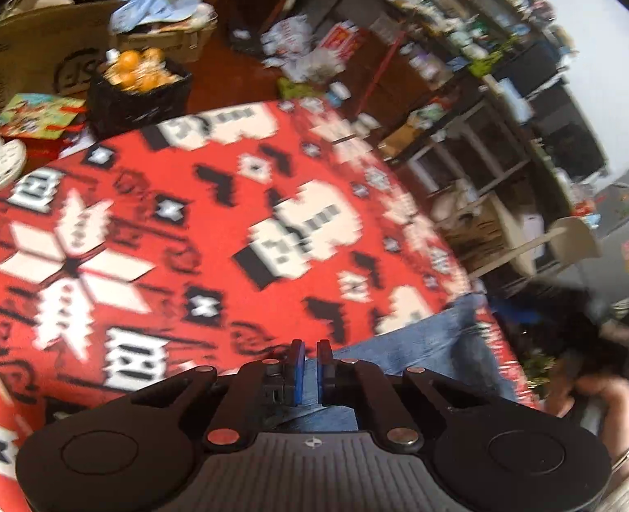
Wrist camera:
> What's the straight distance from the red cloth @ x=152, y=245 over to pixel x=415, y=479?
In the real scene, the red cloth @ x=152, y=245 and pixel x=415, y=479 are separated by 17.8 cm, point to point.
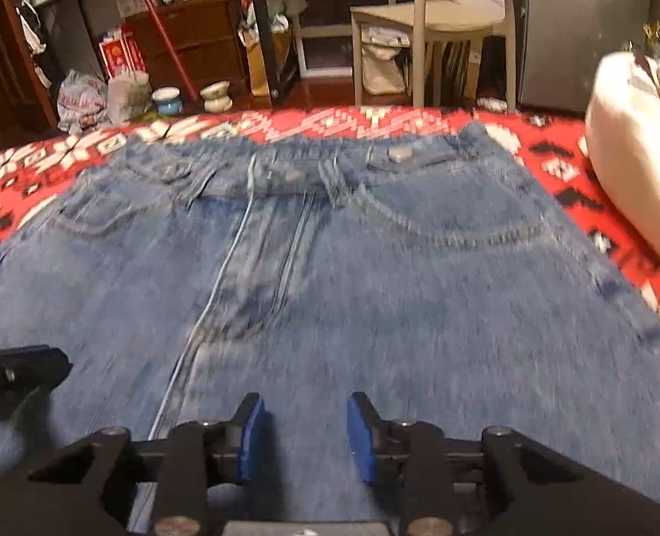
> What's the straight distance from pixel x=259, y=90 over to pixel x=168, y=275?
In the real scene, pixel x=259, y=90 and pixel x=168, y=275 are separated by 168.0 cm, point to point.
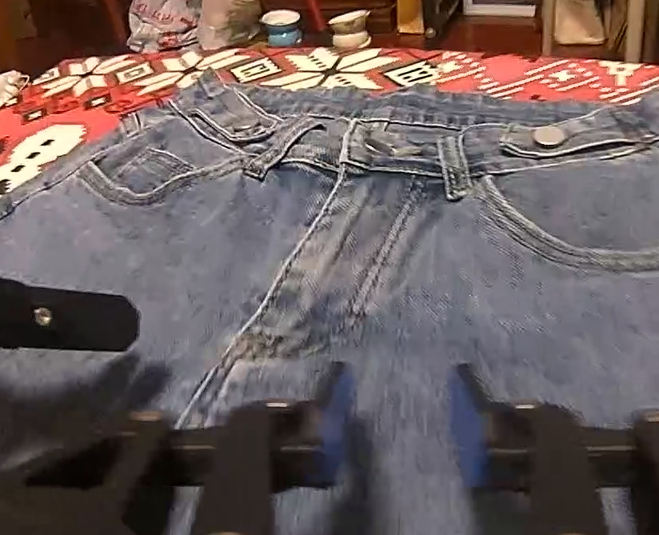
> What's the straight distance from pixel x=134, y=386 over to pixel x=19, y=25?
In the real scene, pixel x=134, y=386 and pixel x=19, y=25 are separated by 322.6 cm, point to point.
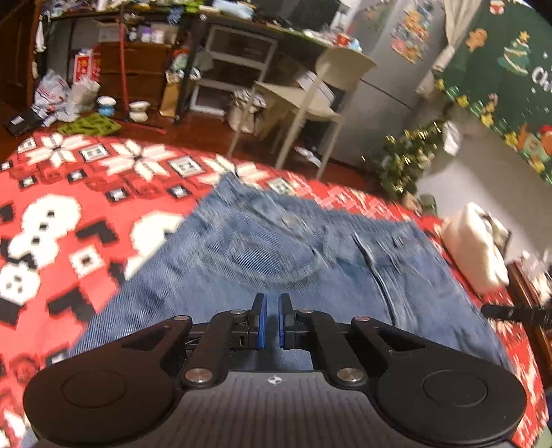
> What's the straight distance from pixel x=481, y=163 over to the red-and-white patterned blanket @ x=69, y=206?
In the real scene, pixel x=481, y=163 and the red-and-white patterned blanket @ x=69, y=206 are separated by 162.1 cm, point to point.
